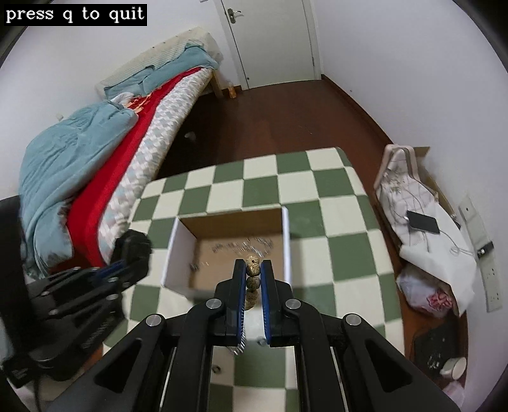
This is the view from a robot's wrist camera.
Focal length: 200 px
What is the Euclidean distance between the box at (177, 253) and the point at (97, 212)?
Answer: Roughly 37.0 cm in a straight line.
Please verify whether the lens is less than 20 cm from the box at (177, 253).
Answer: No
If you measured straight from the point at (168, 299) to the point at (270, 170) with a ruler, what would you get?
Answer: About 34.1 cm apart.
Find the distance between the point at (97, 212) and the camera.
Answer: Its depth is about 44.2 cm.
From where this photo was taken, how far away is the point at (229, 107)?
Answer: Its depth is about 172.2 cm.
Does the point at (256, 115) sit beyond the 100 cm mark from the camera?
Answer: Yes
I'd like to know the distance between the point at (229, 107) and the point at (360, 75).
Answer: Close to 124.9 cm.
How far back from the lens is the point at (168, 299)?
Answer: Roughly 30.9 cm.
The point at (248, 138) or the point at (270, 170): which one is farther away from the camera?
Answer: I'd go with the point at (248, 138).
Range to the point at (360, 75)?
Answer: 98.0 cm, roughly.
